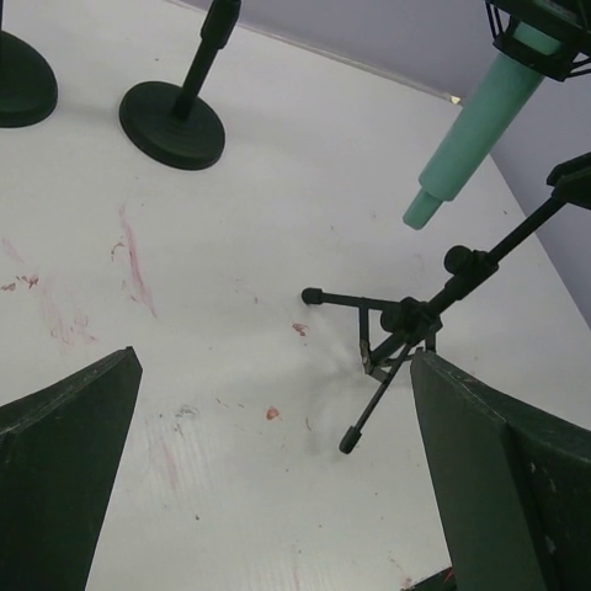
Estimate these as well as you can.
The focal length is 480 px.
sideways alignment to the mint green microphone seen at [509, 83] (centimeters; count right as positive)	+13.8
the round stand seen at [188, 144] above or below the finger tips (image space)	above
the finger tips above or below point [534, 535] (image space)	above
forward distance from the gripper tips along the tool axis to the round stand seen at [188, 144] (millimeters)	350
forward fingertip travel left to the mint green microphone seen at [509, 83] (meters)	0.210
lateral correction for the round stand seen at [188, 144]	left
